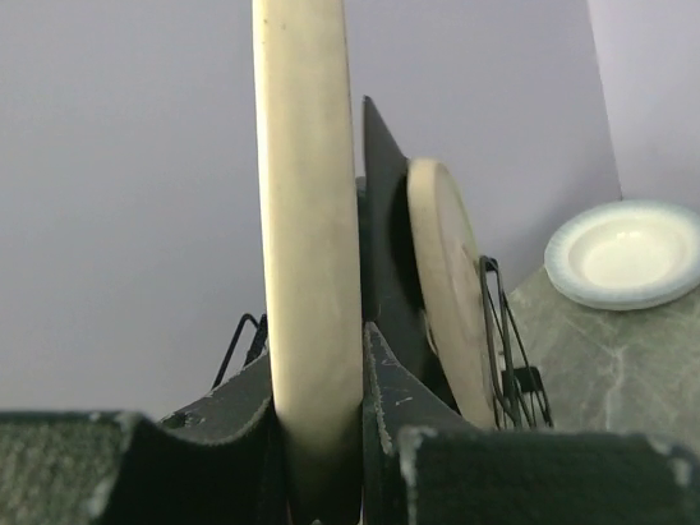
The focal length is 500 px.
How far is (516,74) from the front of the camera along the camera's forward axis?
2.178 ft

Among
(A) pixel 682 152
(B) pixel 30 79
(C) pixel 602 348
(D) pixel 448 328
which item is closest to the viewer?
(D) pixel 448 328

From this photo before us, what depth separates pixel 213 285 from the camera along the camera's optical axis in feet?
1.807

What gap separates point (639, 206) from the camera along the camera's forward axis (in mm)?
718

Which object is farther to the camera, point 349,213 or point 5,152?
point 5,152

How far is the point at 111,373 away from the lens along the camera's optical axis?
1.705 ft

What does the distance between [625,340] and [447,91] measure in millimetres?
387

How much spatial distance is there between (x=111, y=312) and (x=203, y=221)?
0.425 feet

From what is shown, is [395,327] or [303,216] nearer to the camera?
[303,216]

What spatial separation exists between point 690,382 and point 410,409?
606 mm

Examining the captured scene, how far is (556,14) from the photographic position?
2.166ft

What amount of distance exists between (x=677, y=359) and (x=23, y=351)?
27.69 inches

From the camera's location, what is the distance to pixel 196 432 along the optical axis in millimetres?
69

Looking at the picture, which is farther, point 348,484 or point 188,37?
point 188,37

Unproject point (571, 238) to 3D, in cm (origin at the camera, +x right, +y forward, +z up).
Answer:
(33.0, 73.6, 3.6)

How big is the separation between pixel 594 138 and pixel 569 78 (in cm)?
11.4

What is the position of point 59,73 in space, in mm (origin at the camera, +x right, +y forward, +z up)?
(-252, 437, 164)

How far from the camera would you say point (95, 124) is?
459 mm

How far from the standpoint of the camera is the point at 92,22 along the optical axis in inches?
17.21

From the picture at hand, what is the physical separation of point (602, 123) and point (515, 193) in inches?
7.39

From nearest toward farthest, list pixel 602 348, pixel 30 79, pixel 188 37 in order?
pixel 30 79 < pixel 188 37 < pixel 602 348

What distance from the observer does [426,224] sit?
29.5cm

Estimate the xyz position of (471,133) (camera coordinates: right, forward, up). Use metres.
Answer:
(0.161, 0.660, 0.170)
